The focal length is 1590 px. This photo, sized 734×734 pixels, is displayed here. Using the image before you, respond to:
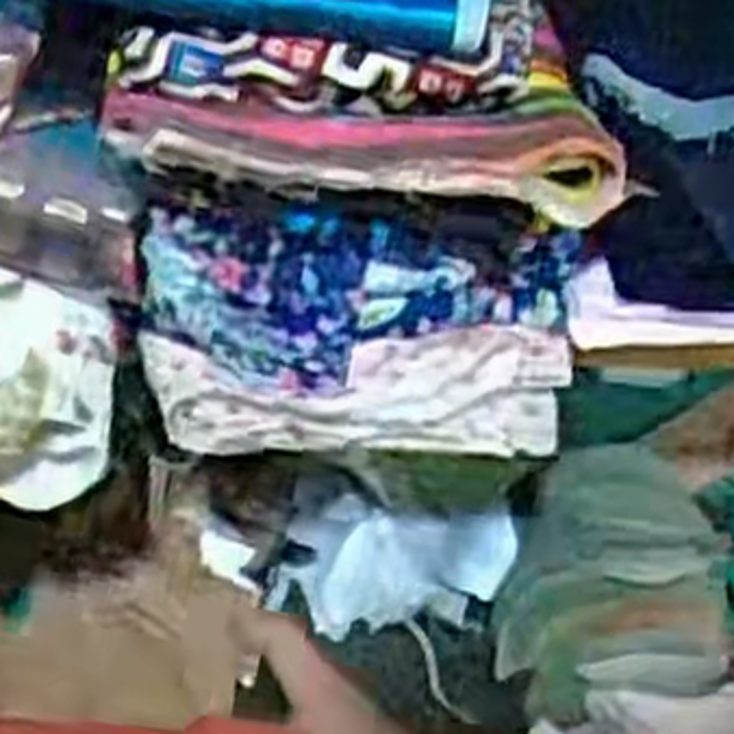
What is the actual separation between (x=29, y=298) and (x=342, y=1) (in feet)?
0.53

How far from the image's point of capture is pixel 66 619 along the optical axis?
838mm

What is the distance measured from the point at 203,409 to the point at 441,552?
0.27 metres

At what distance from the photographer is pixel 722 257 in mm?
651

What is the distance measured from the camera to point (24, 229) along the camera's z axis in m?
0.57

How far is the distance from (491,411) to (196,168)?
0.17 metres

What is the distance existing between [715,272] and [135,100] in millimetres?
248

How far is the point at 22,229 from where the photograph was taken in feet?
1.88

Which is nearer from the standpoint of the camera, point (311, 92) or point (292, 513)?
point (311, 92)

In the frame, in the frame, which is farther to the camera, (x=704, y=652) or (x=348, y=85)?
(x=704, y=652)

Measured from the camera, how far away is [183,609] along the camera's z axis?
2.756ft

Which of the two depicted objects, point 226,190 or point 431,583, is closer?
point 226,190

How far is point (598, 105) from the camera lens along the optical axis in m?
0.64

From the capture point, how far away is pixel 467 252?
0.63 m

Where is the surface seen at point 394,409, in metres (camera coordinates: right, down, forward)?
(0.011, 0.017, 0.647)

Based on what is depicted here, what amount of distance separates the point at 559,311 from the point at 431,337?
0.06 m

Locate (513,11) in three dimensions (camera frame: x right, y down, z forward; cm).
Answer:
(6.0, -14.5, 64.2)

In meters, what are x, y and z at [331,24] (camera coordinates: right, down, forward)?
(-0.013, -0.125, 0.573)

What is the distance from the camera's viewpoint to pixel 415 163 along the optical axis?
23.18 inches

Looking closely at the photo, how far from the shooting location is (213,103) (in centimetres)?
58.4

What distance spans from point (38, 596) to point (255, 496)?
128 millimetres
